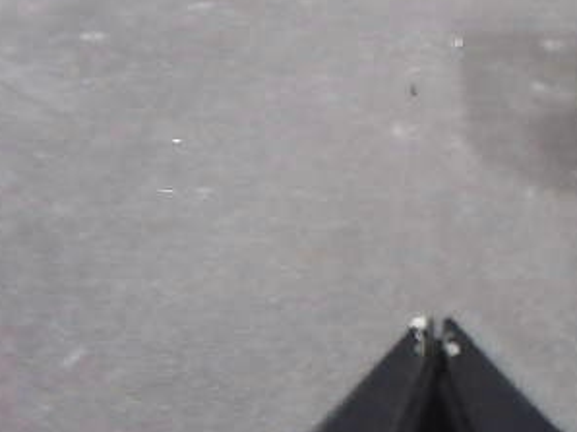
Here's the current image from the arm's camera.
far object the point at 62,24 vs the point at 47,95 ... The point at 62,24.
the point at 229,345 camera range ... 32.9 cm.
measured depth of the point at 266,53 ... 56.6 cm.
depth to the point at 151,219 ... 40.3 cm.
the point at 221,266 z-depth ... 37.2 cm.
the point at 415,107 distance from lens ... 49.5 cm.
